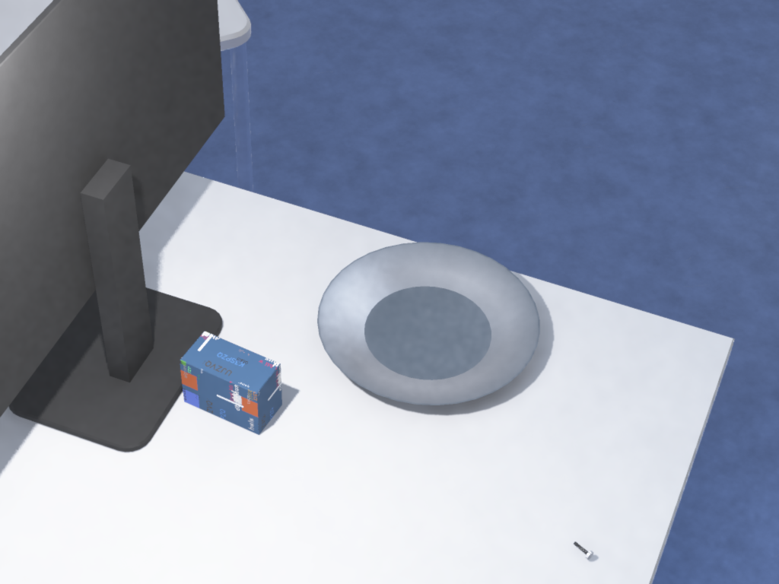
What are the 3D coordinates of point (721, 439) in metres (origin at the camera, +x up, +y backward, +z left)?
(-0.248, -2.548, -0.560)

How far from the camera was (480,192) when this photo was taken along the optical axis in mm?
2964

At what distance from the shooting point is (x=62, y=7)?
132.7cm

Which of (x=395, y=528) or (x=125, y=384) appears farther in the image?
(x=125, y=384)

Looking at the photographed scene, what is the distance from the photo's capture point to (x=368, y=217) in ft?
9.526

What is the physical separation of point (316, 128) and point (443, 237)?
1.319ft

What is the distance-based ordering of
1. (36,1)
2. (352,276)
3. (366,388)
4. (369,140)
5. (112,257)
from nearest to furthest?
(112,257) < (366,388) < (352,276) < (36,1) < (369,140)

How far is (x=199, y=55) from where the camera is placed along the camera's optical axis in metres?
1.641

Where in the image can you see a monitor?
(86, 206)

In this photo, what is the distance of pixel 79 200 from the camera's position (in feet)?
4.811

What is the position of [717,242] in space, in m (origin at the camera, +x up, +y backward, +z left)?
(0.095, -2.883, -0.627)

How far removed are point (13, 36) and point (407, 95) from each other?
0.932 m

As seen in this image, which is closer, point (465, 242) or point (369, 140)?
point (465, 242)

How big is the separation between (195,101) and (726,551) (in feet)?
3.978

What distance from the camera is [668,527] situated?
1.547 metres

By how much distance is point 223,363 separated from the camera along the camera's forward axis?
159.2cm

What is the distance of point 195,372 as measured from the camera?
1.596 m

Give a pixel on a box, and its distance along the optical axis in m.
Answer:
(231, 382), 1.575 m

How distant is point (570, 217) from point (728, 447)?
599 mm
